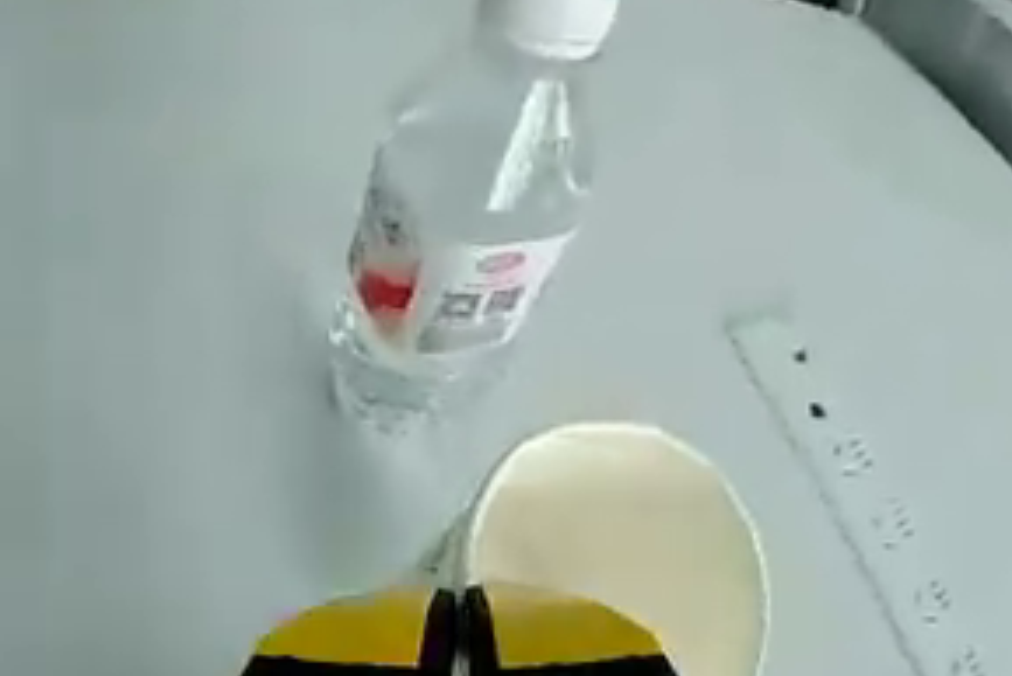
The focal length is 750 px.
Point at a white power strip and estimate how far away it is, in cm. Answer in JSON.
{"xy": [908, 558], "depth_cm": 28.8}
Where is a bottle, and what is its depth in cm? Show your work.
Pixel: (477, 187)
Edge pixels: (382, 143), (570, 237)
Size in the image = sqrt((570 - 382)**2 + (237 - 143)**2) = 210 px
Actual size ~ 5.9 cm
Depth = focal length * actual size / size in the image = 750 * 5.9 / 210 = 21.1 cm
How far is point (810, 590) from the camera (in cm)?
26.8
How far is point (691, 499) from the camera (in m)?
0.154
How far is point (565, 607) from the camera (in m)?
0.101
